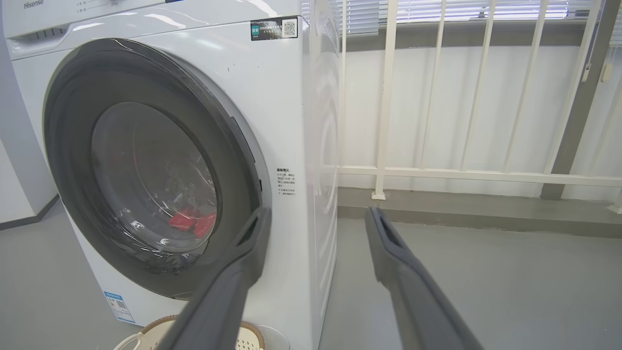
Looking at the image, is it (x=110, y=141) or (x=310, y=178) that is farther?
(x=110, y=141)

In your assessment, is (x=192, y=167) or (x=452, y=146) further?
(x=452, y=146)

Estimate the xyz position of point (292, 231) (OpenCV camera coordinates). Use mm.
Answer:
(-30, 99, 404)

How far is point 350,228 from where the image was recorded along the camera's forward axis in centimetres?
105.4

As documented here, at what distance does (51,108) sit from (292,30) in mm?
462

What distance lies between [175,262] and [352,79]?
963 millimetres

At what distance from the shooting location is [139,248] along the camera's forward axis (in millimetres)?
492

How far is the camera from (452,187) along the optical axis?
1.214 metres

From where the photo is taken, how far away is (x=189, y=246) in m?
0.494

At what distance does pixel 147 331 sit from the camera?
0.492 meters

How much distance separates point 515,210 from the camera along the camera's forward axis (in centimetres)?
102.7

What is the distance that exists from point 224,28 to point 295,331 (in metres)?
0.562

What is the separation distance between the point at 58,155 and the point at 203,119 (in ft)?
1.162

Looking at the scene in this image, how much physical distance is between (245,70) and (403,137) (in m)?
0.963

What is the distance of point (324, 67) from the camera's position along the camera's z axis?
0.424m

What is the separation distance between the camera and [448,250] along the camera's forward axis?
0.903 m

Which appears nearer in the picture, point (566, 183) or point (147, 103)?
point (147, 103)

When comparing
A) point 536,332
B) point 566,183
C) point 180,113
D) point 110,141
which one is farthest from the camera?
point 566,183

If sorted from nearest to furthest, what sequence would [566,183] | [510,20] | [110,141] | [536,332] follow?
[110,141], [536,332], [510,20], [566,183]

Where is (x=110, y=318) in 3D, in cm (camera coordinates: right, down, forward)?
(-59.8, 43.4, 67.6)

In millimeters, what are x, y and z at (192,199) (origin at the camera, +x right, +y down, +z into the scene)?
(-268, 59, 537)

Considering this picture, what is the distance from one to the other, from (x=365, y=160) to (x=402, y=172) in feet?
0.593

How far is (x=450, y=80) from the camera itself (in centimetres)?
101.6
